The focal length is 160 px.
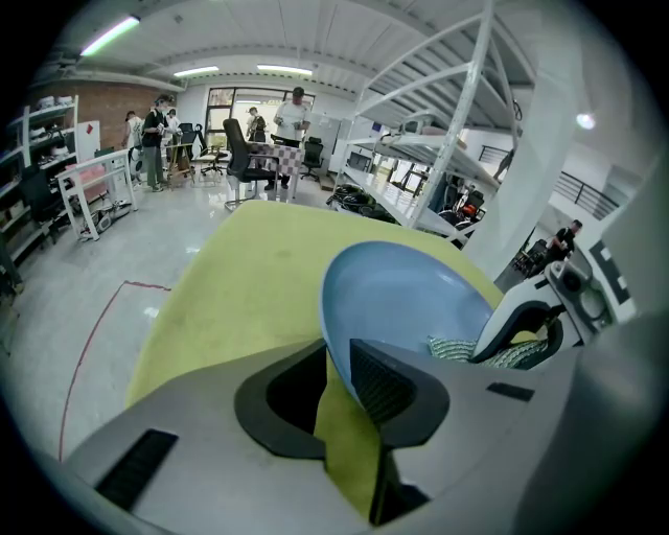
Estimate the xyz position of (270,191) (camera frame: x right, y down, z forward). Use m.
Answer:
(-1.140, -1.242, 2.397)

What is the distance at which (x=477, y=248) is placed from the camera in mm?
749

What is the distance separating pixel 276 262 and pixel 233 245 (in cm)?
6.8

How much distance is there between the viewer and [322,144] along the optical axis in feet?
12.605

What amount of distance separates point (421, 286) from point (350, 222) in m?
0.218

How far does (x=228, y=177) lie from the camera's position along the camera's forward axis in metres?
1.562

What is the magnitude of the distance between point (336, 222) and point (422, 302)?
0.743 feet

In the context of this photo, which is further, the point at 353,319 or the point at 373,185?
the point at 373,185

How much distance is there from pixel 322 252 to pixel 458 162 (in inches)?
40.06

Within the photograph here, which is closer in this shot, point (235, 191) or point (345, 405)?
point (345, 405)

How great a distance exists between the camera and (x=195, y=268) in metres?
0.141

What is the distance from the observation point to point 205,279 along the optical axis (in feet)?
0.446

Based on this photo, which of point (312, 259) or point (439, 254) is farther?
point (439, 254)

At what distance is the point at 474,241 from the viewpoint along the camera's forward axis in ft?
2.526

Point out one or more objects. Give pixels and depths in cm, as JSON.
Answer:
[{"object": "scrubber", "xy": [460, 351], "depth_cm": 12.4}]

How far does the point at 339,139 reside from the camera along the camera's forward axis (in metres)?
4.230

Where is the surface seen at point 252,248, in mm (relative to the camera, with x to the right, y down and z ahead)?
(-116, -23, 198)

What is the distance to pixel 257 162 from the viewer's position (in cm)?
168.7
